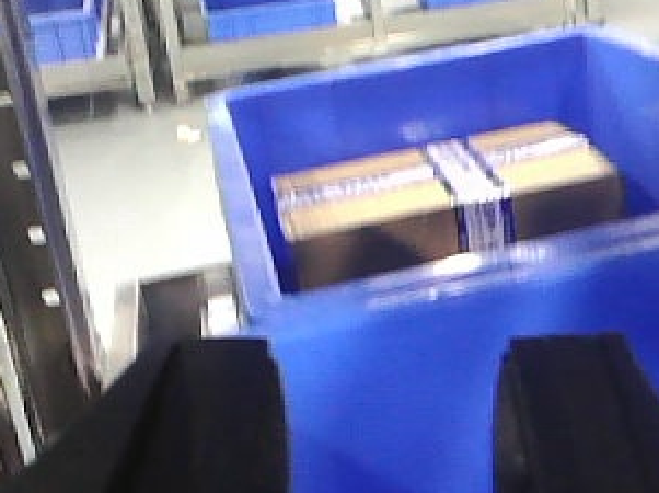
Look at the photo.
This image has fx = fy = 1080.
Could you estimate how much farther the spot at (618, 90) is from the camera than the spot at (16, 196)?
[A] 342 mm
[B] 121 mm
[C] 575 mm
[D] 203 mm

B

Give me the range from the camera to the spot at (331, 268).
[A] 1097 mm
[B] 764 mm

B

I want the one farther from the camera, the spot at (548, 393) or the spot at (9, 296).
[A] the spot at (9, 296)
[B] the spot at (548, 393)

A

